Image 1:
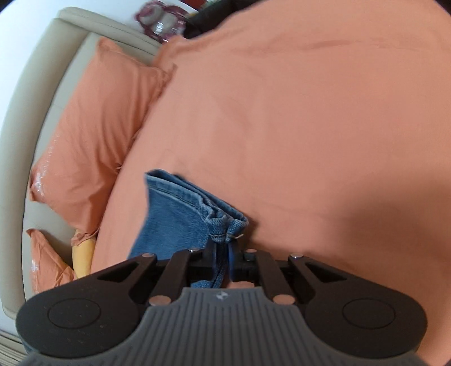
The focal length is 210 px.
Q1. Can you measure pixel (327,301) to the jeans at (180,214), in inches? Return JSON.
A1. {"answer_in": 6.4}

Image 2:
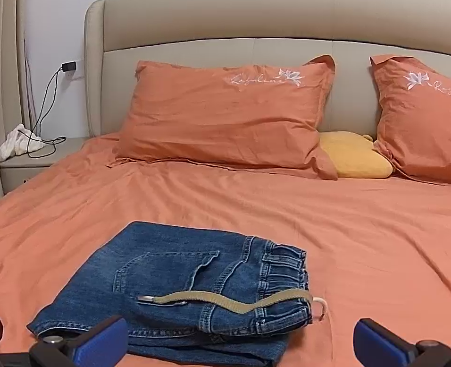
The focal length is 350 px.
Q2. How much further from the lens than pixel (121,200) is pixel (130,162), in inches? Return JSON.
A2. {"answer_in": 11.4}

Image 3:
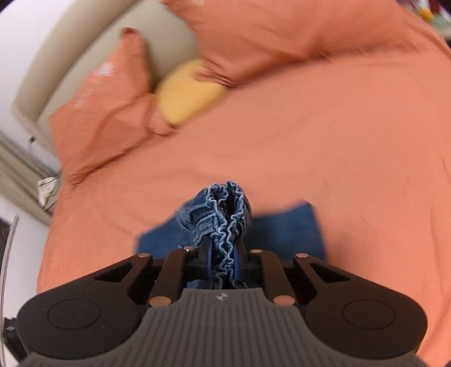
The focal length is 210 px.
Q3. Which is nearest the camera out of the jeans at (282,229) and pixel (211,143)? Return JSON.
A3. {"answer": "jeans at (282,229)"}

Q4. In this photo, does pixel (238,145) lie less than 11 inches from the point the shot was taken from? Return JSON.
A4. {"answer": false}

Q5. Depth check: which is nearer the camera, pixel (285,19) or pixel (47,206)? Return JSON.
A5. {"answer": "pixel (285,19)"}

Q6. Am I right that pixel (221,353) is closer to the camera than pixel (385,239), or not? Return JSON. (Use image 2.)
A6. {"answer": true}

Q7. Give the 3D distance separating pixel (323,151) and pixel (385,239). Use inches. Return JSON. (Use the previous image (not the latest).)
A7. {"answer_in": 16.5}

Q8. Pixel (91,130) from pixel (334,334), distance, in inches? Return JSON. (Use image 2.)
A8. {"answer_in": 53.6}

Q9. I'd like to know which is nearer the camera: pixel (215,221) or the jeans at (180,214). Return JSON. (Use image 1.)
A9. {"answer": "pixel (215,221)"}

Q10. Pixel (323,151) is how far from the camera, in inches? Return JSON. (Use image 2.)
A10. {"answer_in": 38.7}

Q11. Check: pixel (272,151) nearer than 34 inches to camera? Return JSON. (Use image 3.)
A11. {"answer": true}

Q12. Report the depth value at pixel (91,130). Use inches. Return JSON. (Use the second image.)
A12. {"answer_in": 57.9}

